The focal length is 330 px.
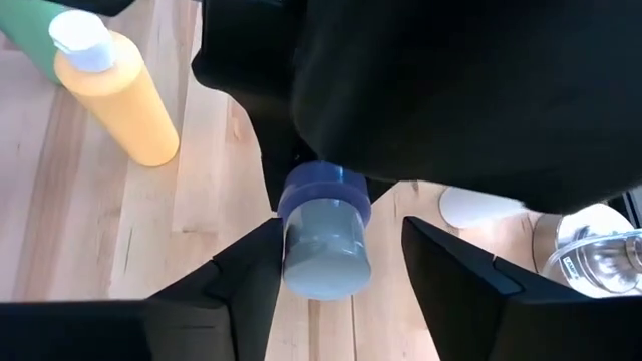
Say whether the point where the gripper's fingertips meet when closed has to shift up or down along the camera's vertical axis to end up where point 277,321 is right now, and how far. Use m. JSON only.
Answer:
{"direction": "down", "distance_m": 0.114}

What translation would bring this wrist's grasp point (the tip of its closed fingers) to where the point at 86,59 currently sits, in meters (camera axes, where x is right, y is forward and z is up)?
(-0.144, 0.076, 0.087)

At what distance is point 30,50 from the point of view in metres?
0.280

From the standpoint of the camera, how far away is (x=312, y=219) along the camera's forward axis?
0.101 metres

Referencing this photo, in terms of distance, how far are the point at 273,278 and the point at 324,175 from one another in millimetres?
37

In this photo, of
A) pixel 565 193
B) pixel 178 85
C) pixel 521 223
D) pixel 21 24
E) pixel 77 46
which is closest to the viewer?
pixel 565 193

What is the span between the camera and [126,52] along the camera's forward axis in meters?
0.207

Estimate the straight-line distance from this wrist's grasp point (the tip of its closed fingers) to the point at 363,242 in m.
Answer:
0.009

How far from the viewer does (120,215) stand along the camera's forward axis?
0.992 ft

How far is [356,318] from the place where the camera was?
319mm

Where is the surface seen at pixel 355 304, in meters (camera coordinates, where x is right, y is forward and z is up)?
(0.035, 0.322, -0.124)

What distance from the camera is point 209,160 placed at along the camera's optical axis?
1.099 ft

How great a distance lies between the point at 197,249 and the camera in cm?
30.8

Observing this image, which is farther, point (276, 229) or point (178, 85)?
point (178, 85)

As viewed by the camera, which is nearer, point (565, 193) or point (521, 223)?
point (565, 193)

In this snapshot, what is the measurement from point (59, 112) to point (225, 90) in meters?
0.330

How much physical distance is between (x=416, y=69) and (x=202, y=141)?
336mm

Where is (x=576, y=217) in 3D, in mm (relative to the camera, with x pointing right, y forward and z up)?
(289, 365, -44)

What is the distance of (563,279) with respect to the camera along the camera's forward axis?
34.5cm

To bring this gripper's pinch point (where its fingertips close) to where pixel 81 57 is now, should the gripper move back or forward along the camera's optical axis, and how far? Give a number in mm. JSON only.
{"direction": "forward", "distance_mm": 74}

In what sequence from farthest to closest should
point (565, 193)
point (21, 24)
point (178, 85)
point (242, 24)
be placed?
point (178, 85) → point (21, 24) → point (242, 24) → point (565, 193)

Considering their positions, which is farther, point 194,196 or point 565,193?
point 194,196

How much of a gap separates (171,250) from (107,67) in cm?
17.1

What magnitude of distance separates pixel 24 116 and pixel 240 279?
0.371m

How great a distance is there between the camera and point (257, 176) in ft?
1.117

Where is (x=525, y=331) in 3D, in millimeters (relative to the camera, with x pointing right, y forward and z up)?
(34, 54, -25)

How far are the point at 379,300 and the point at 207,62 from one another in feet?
0.991
